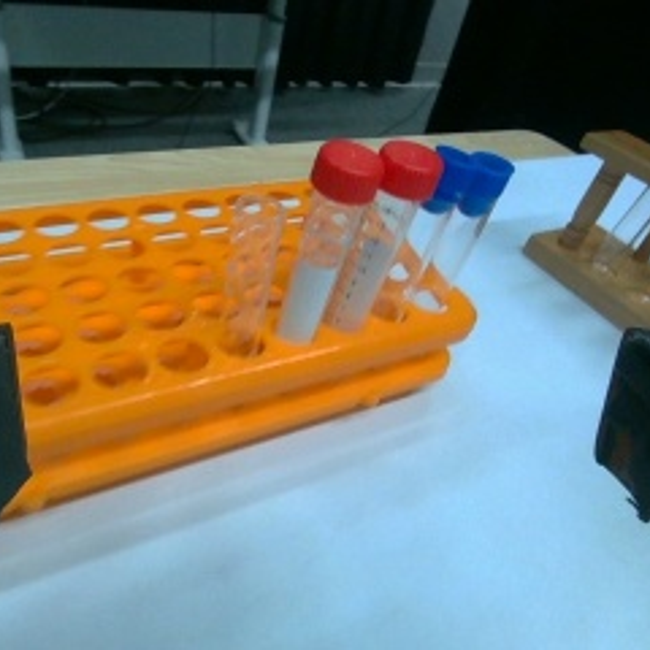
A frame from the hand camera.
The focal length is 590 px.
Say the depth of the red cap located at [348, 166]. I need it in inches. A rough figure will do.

Approx. 7 inches

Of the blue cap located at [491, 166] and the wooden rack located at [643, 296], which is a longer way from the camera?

The wooden rack

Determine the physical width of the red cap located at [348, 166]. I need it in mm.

Approx. 19 millimetres

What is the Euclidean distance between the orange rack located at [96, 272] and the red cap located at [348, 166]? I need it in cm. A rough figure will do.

Approx. 11 centimetres

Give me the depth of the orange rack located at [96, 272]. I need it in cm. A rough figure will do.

Approx. 23 centimetres

